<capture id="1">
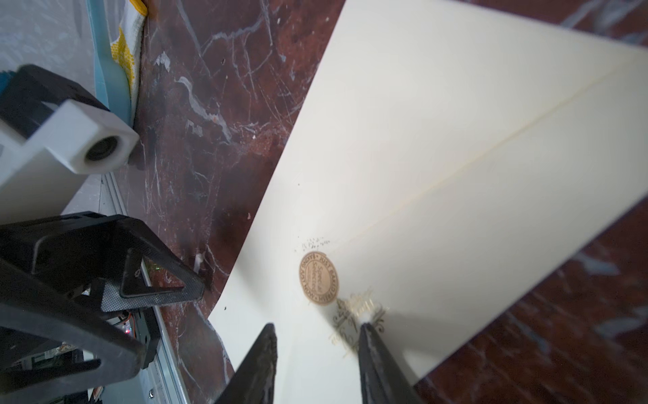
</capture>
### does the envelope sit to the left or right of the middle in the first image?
right

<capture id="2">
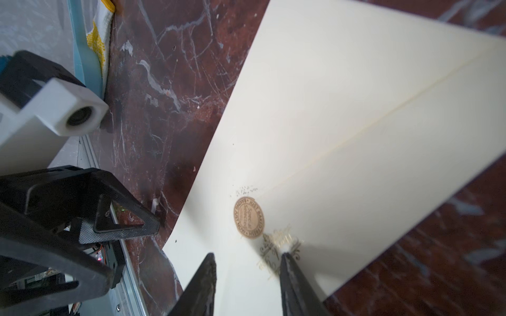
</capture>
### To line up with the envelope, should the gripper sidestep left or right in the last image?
right

